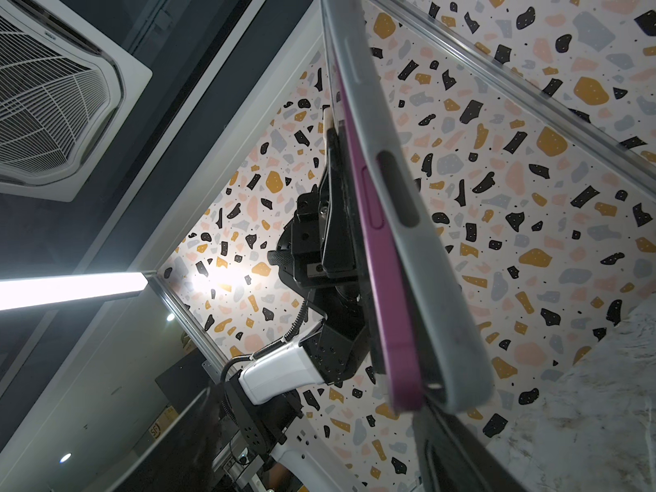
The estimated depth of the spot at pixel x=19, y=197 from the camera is 1655 mm.
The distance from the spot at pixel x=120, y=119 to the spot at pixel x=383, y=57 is 1667 mm.
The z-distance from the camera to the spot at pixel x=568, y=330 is 644 mm.
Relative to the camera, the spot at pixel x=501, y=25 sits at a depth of 592 mm.
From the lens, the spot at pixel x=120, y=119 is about 1619 mm away.
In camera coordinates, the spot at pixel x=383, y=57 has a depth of 767 mm.
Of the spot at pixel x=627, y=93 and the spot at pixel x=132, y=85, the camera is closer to the spot at pixel x=627, y=93.
